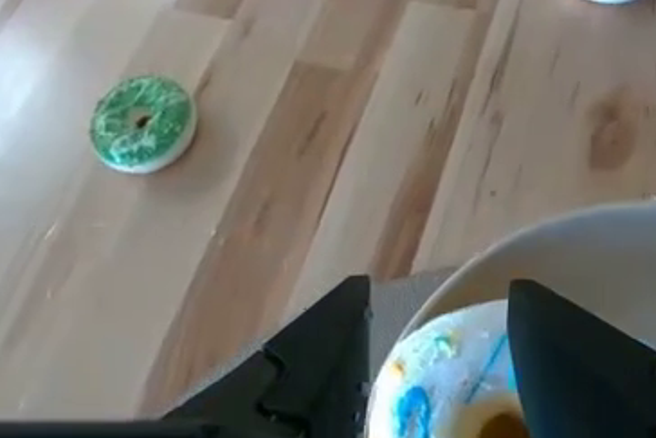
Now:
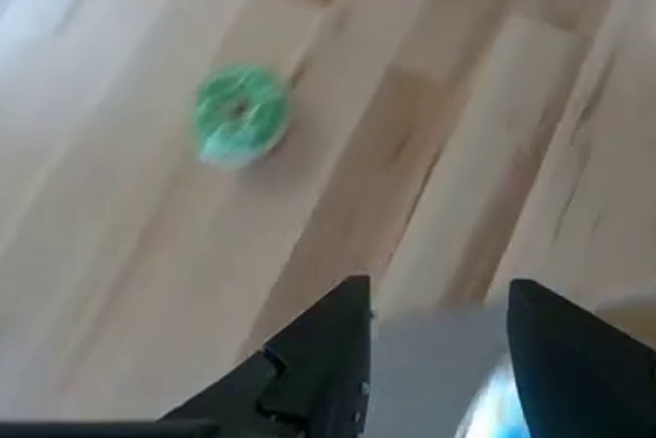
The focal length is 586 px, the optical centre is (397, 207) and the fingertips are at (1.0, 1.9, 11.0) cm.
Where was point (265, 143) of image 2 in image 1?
[171, 148]
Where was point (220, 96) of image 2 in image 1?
[121, 108]
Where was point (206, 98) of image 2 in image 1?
[106, 110]
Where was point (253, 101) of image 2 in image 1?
[154, 110]
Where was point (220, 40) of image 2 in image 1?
[126, 64]
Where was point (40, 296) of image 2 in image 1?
out of view
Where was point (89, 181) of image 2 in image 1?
out of view
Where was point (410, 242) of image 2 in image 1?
[329, 224]
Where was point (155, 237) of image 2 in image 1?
[61, 253]
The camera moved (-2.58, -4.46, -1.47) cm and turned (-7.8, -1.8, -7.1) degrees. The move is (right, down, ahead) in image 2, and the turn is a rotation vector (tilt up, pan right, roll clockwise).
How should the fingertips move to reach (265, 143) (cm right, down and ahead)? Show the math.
Match in image 1: (171, 148)
Lens distortion: small
With the camera's turn undone = (171, 148) rotated by (7.8, 1.8, 7.1) degrees = (200, 40)
Shift in y = 40 - 143 = -103 px
Pixels from centre = 40 - 207 = -167 px
Depth = (focal length * move down - pixels from centre * move ahead) / shift = (586 * (-4.46) - (-167) * (-1.47)) / (-103) = (-2613.56 - 245.49) / (-103) = -2859.05 / (-103) = 27.8 cm
Right of the camera = (x - centre x) * depth / focal length = (265 - 397) * 27.8 / 586 = -6.3 cm
Down from the camera = (y - centre y) * depth / focal length = (143 - 207) * 27.8 / 586 = -3.0 cm
From the fingertips = (right, down, depth) - fingertips = (-6.3, -3.0, 27.8) - (1.0, 1.9, 11.0) = (-7.3, -4.9, 16.8) cm
Is that point where the fingertips would close? no
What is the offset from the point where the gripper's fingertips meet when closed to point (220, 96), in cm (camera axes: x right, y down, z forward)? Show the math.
Match in image 1: (121, 108)
Lens distortion: small
With the camera's turn undone = (121, 108) rotated by (7.8, 1.8, 7.1) degrees = (153, -8)
Shift in y = -8 - 96 = -104 px
Pixels from centre = -8 - 207 = -215 px
Depth = (focal length * move down - pixels from centre * move ahead) / shift = (586 * (-4.46) - (-215) * (-1.47)) / (-104) = (-2613.56 - 316.05) / (-104) = -2929.61 / (-104) = 28.2 cm
Right of the camera = (x - centre x) * depth / focal length = (220 - 397) * 28.2 / 586 = -8.5 cm
Down from the camera = (y - centre y) * depth / focal length = (96 - 207) * 28.2 / 586 = -5.3 cm
From the fingertips = (right, down, depth) - fingertips = (-8.5, -5.3, 28.2) - (1.0, 1.9, 11.0) = (-9.5, -7.2, 17.2) cm
Is that point where the fingertips would close? no
